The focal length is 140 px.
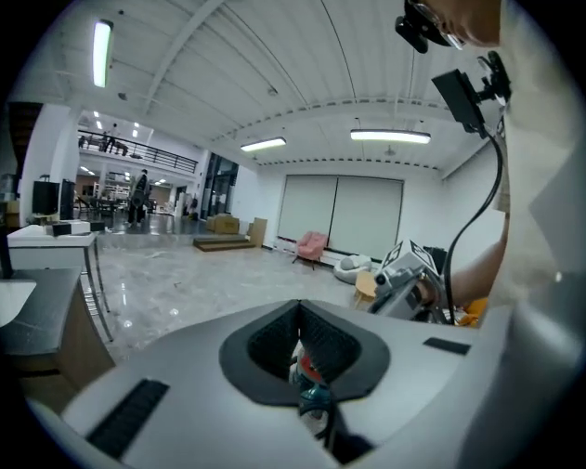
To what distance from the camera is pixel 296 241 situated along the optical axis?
166.23 inches

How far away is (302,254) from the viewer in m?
3.473

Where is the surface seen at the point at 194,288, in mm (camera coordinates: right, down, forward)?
(-1313, 722, 1594)

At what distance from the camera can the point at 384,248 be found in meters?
3.128

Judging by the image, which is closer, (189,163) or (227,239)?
(227,239)

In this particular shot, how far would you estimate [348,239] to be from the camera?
11.730ft

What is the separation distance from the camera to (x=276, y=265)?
321.2 cm

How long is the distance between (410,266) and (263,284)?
2228mm

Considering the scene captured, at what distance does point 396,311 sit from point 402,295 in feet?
0.072

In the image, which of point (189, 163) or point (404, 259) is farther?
point (189, 163)

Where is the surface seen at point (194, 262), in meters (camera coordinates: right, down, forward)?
(-1.914, 0.547, 2.396)

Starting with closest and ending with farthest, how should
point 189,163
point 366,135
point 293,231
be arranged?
point 366,135, point 293,231, point 189,163

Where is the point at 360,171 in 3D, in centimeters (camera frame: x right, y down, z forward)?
(180.9, -169.0, 335.1)

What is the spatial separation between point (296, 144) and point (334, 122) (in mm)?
1252

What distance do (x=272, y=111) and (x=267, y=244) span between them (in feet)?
12.113

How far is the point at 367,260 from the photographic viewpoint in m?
2.901

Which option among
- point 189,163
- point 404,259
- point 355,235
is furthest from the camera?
point 189,163

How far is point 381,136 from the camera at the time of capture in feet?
5.401

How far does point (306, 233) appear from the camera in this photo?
3.848 m

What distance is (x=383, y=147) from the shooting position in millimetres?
2400

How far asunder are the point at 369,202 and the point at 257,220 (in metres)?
3.573

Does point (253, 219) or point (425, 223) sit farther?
point (253, 219)

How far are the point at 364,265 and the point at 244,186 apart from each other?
16.386 feet
